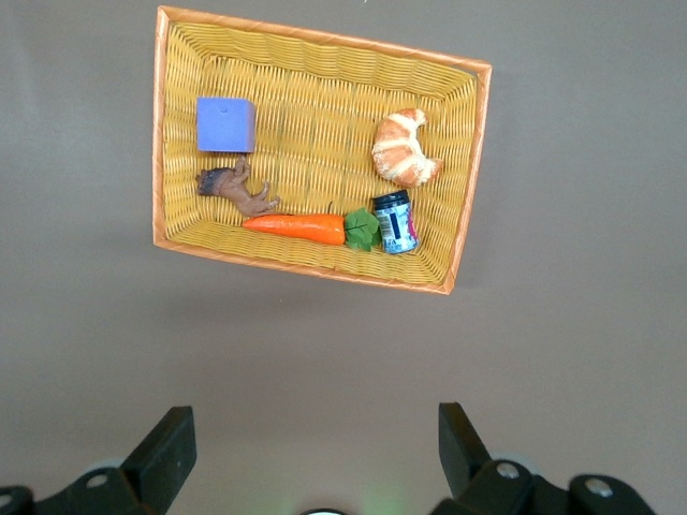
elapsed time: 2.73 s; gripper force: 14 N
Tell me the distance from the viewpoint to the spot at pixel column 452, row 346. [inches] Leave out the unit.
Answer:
24.2
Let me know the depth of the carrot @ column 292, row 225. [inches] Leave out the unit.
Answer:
22.0
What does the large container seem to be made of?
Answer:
Woven wicker
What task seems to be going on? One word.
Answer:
Picking
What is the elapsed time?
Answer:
2.73 s
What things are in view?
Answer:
A basket holding a blue block, a brown animal figure, a carrot, a croissant and a small blue container with a black lid, plus black gripper parts at the bottom edge.
